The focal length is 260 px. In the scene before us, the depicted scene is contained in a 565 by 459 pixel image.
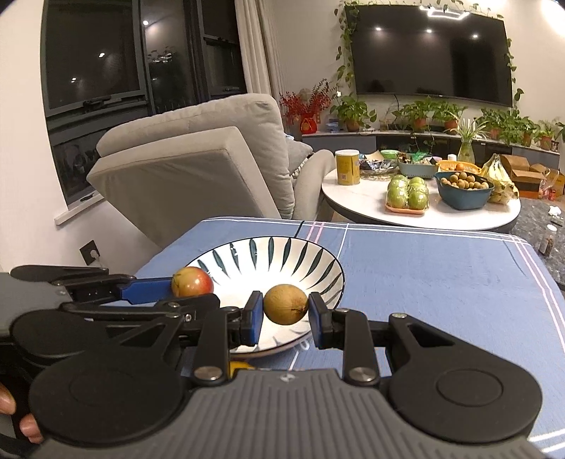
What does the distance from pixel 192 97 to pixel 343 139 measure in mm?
1372

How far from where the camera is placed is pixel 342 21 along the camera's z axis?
183.6 centimetres

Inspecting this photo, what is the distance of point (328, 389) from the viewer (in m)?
0.05

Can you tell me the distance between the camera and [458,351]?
0.06 meters

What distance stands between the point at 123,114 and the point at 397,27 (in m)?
2.34

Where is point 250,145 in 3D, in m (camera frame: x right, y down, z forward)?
(-0.081, -0.205, 0.583)

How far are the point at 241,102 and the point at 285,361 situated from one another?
0.54 metres

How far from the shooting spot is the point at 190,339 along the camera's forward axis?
82 millimetres

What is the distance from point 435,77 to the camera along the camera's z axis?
70.64 inches

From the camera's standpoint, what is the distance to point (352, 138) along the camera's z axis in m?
2.24

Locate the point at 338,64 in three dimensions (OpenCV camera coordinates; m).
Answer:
(0.502, -1.622, 2.083)

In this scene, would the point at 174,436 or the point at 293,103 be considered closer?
the point at 174,436

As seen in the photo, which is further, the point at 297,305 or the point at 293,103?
the point at 293,103

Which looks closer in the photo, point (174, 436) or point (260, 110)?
point (174, 436)

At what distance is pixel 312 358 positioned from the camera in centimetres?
20.6

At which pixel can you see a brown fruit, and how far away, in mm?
(286, 304), 130 mm

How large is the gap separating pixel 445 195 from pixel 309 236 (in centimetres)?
53.7

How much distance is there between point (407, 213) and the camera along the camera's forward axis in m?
0.65
